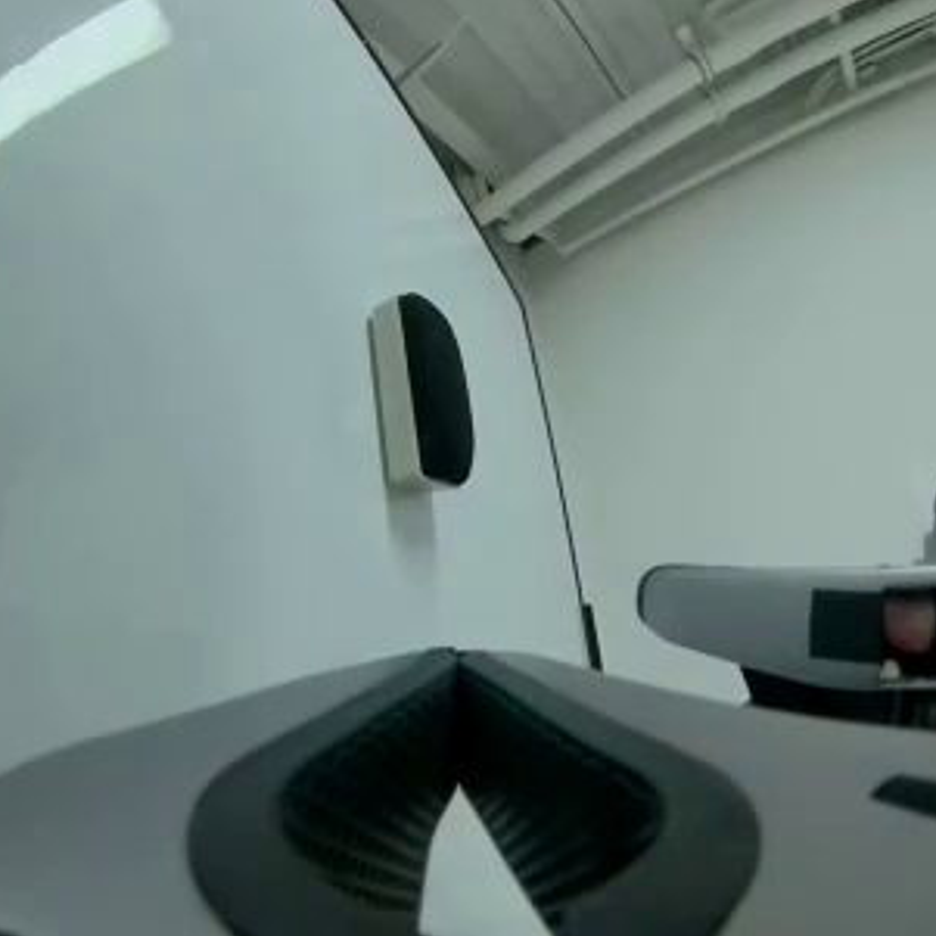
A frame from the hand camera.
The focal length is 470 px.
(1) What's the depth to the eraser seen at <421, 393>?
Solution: 0.251 m
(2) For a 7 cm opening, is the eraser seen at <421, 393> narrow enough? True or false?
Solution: True
